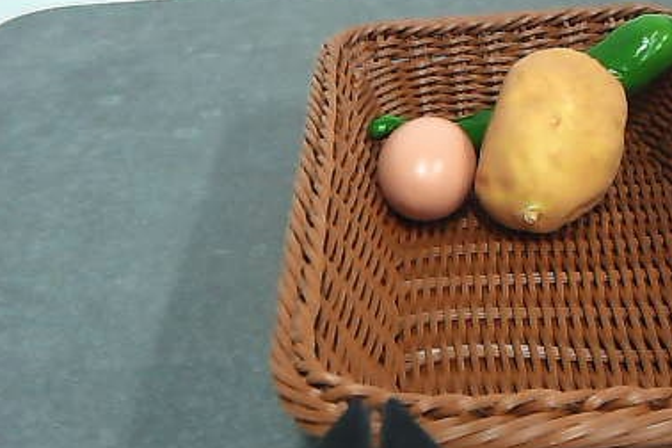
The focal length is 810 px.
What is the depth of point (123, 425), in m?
0.285
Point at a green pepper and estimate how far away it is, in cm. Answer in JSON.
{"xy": [644, 47], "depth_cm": 38.7}
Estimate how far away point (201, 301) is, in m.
0.342
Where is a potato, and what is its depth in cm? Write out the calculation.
Position in the image: (553, 139)
Edge pixels: (492, 121), (620, 164)
Apparent size = sqrt((620 - 492)**2 + (164 - 121)**2) = 135 px
True size ~ 5.4 cm
Depth = focal length * true size / apparent size = 810 * 5.4 / 135 = 32.4 cm
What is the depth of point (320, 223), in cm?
27.1
